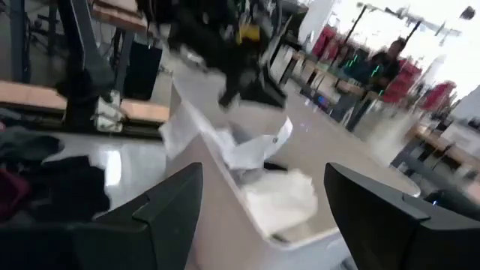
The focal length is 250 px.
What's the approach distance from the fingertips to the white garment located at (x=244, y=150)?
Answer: roughly 25.8 centimetres
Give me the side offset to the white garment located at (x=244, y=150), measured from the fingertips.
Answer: 0.4 centimetres to the left
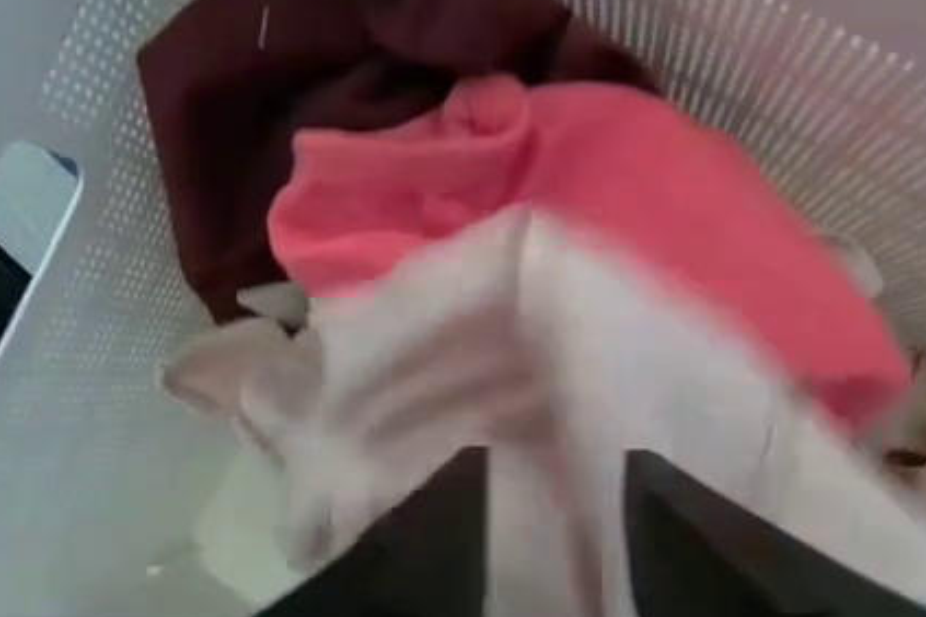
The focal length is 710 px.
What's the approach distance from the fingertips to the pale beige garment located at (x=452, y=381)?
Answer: roughly 3.4 centimetres
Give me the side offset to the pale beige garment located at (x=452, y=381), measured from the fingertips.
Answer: 1.9 centimetres to the left
